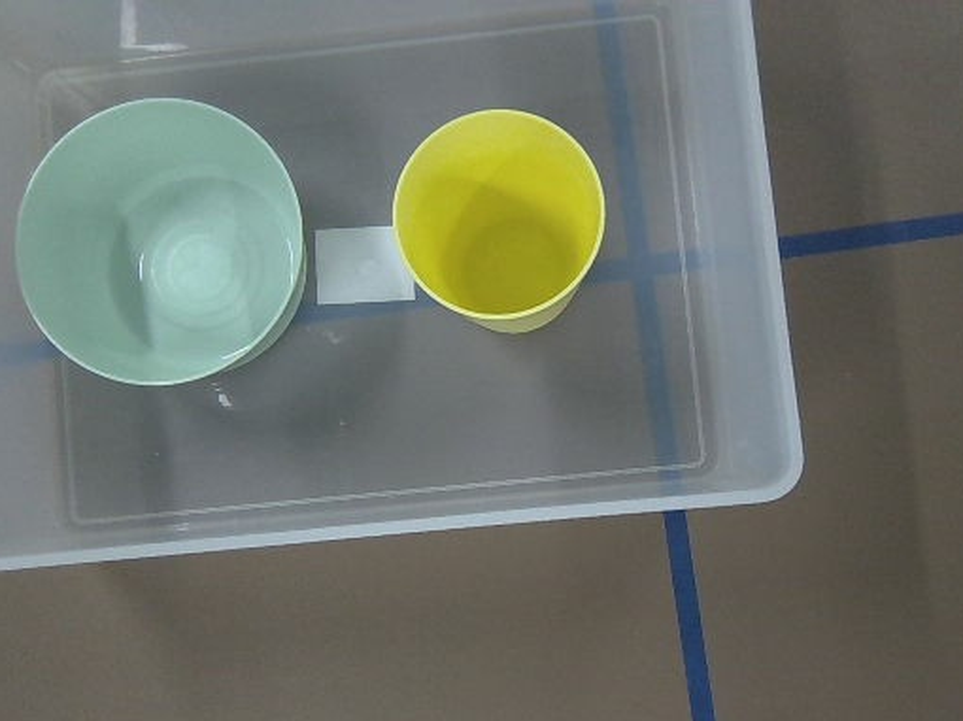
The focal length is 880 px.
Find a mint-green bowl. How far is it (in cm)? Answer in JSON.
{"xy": [161, 246], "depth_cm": 40.7}
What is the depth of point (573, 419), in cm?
39.7
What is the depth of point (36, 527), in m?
0.386
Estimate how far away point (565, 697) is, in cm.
39.1
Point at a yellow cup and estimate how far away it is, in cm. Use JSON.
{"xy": [501, 193], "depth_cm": 37.8}
